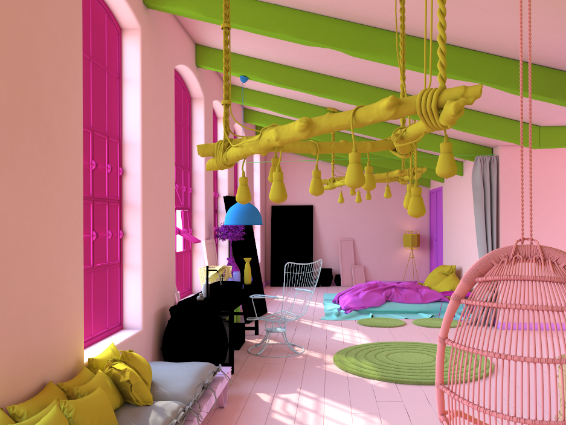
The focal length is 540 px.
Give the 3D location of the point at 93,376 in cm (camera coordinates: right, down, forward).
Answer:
(-129, 112, 365)

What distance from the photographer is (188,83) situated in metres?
7.46

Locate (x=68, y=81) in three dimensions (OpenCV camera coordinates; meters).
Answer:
(-1.48, -0.90, 3.72)

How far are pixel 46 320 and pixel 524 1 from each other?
3906 mm

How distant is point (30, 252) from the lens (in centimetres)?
322

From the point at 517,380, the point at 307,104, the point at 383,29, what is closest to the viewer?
the point at 383,29

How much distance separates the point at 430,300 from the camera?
10015 millimetres

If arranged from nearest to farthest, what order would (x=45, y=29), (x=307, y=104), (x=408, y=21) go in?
(x=45, y=29) → (x=408, y=21) → (x=307, y=104)

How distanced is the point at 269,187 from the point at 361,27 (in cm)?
998

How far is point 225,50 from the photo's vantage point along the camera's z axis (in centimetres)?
359

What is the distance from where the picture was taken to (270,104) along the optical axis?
30.1 feet

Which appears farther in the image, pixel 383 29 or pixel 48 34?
pixel 383 29

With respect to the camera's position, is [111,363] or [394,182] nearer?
[111,363]

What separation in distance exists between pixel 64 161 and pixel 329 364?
4.11 metres

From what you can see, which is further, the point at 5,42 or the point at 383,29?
the point at 383,29

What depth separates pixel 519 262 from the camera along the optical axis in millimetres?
2512

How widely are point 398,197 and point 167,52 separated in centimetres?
978

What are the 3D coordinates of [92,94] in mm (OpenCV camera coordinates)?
(-1613, -995, 4563)

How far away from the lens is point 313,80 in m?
7.09

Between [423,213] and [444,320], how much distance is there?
699 millimetres

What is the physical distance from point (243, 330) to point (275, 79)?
3.50 meters

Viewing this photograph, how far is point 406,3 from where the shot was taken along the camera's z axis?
4348 mm

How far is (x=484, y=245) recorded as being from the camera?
8585mm
